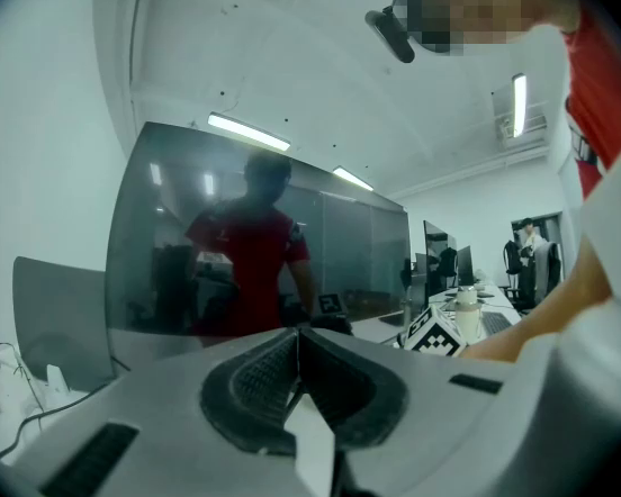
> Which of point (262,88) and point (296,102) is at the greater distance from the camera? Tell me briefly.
Of point (262,88) and point (296,102), the more distant from the viewpoint is point (296,102).
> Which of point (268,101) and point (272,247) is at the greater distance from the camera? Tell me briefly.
Of point (268,101) and point (272,247), the more distant from the viewpoint is point (268,101).
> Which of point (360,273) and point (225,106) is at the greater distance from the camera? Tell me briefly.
Of point (360,273) and point (225,106), the more distant from the viewpoint is point (225,106).
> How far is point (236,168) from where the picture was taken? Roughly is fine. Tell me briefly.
From where the picture was taken, point (236,168) is about 0.2 meters away.
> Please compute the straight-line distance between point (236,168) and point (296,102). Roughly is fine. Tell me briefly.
Straight-line distance, point (236,168) to point (296,102): 2.8 meters.
